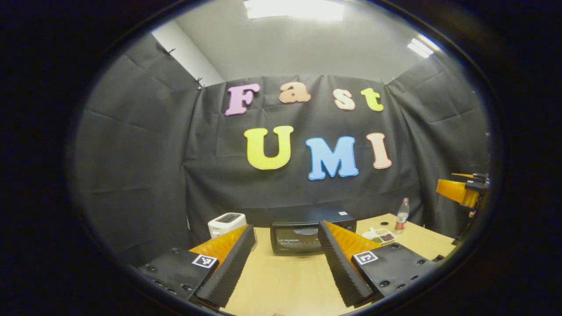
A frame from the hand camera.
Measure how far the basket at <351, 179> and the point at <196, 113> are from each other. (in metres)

This photo doesn't show any basket.

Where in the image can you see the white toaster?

<226, 223>

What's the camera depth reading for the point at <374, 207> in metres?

Around 0.797 metres

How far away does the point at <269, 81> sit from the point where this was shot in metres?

Around 1.130 metres

